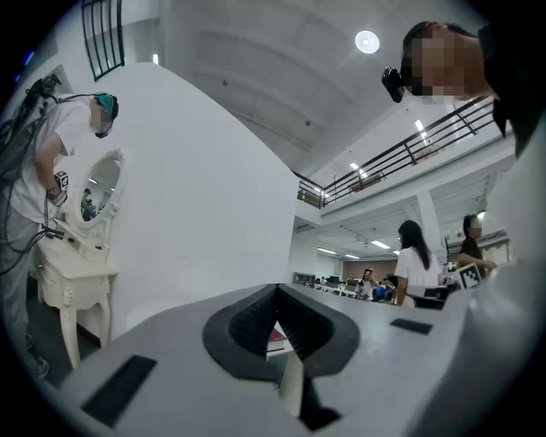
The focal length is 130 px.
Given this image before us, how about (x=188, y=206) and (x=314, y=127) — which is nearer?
(x=188, y=206)

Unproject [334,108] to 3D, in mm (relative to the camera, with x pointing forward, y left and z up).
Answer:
(3554, -2225, 4036)

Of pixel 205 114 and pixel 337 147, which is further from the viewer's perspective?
pixel 337 147

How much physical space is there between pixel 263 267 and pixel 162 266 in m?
0.737

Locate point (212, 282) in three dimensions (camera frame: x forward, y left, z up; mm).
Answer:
(800, 426, -445)

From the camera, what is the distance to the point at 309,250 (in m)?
4.494

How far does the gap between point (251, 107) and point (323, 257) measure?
7280mm

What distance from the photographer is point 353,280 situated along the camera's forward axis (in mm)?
4750

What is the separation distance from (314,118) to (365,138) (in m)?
2.132

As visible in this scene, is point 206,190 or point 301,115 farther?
point 301,115

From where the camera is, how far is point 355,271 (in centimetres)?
558.5

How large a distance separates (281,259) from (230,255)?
42.8 cm

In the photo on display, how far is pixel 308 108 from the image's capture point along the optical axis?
382.2 cm

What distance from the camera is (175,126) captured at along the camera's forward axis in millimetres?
922

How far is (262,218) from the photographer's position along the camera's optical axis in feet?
3.578

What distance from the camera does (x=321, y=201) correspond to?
3.864 metres

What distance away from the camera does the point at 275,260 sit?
1.046 meters
